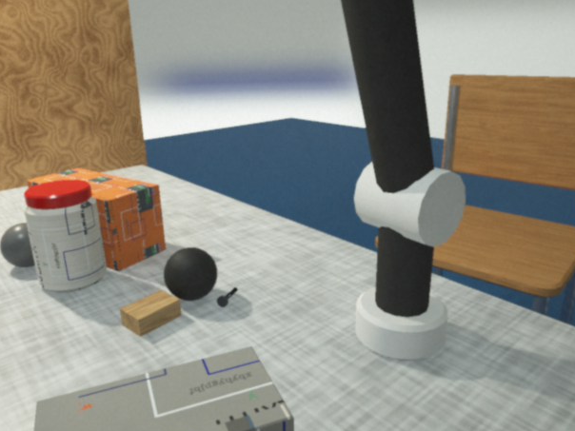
The jar at 65,235 sits 0.512 m from the camera.
The depth of the block at 150,312 is 0.460 m.
Depth-wise, of point 366,211 and the ball at 190,274, the nearer is point 366,211.
